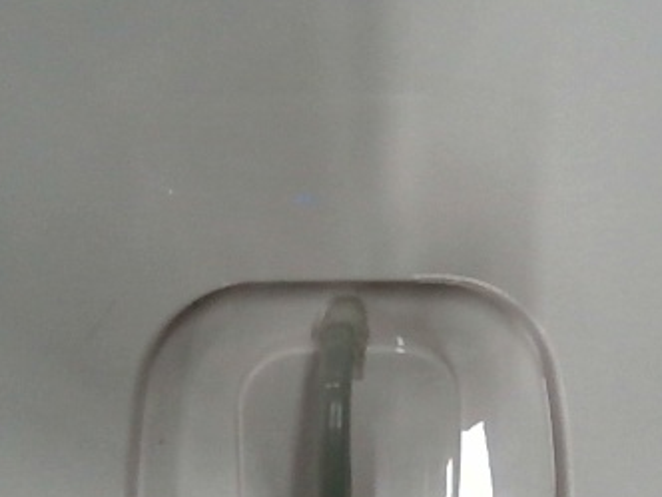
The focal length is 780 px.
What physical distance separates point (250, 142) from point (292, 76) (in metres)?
0.016

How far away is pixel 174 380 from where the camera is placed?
0.173 metres

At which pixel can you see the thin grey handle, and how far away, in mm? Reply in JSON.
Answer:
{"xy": [339, 398], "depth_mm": 165}

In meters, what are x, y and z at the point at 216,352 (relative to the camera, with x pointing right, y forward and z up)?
(-0.025, 0.172, -0.023)

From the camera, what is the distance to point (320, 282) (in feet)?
0.555

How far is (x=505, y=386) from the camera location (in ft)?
0.558

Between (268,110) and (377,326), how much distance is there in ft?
0.168

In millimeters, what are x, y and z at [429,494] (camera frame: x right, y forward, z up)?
(23, 173, -57)

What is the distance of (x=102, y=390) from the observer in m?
0.173

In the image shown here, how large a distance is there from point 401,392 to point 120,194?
2.89 inches

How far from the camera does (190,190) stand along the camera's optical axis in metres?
0.165

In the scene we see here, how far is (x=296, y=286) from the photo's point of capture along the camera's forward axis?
170 millimetres

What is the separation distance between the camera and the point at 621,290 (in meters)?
0.165

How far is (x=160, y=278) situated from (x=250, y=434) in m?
0.040

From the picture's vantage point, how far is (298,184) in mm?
164
